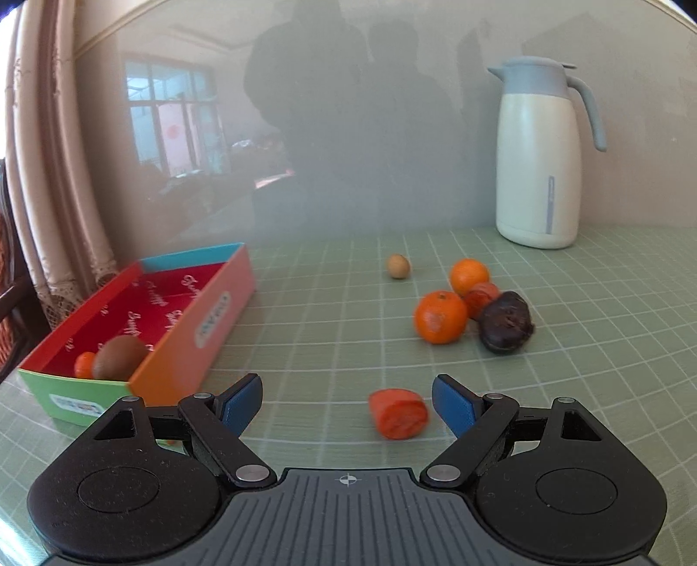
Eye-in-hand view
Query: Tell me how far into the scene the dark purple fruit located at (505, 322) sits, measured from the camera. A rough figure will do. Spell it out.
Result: Twenty-two centimetres.
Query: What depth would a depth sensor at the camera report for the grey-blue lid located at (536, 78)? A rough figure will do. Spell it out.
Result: Twenty-eight centimetres.
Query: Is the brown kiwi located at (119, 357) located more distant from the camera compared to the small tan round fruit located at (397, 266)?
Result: No.
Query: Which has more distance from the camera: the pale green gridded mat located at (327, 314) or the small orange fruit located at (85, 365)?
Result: The pale green gridded mat.
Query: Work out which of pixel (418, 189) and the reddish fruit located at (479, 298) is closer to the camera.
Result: The reddish fruit located at (479, 298).
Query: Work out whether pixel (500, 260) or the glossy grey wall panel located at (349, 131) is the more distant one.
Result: The glossy grey wall panel located at (349, 131).
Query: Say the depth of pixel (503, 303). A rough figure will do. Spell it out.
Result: Twenty-three centimetres.
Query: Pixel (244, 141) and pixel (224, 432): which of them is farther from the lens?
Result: Pixel (244, 141).
